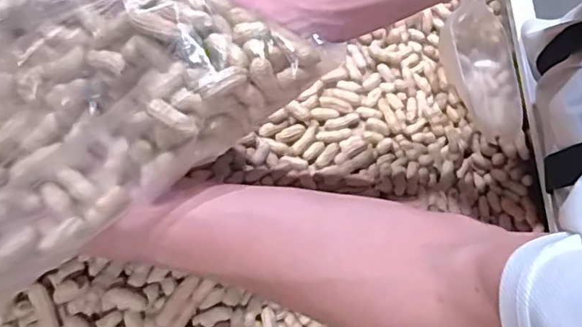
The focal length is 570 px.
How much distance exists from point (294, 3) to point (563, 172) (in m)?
0.268

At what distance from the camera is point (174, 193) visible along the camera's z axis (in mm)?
393

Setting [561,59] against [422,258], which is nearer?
[422,258]

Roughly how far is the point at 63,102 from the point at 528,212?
461 millimetres

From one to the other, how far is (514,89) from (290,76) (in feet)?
1.244

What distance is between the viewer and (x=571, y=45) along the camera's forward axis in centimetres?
45.9

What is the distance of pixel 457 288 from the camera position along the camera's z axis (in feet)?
0.967

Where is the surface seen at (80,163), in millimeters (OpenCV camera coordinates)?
(-133, -2, 414)

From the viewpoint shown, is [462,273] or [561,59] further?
[561,59]

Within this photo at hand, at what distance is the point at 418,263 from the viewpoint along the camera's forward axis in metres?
0.316

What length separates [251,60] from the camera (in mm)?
365

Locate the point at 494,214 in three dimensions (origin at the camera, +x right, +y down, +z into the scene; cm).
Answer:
(23.7, 5.9, 63.4)

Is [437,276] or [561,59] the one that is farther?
[561,59]

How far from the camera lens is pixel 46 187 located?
40.4cm

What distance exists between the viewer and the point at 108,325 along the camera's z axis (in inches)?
21.35

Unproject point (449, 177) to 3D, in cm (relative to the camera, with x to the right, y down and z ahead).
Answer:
(18.1, 1.6, 62.5)

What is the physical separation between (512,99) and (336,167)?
23.0 cm

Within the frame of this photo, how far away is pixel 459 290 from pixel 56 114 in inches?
11.42

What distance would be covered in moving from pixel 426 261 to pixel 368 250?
3.4 cm

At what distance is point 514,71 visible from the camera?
2.133 ft

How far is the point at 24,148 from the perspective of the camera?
0.429 m
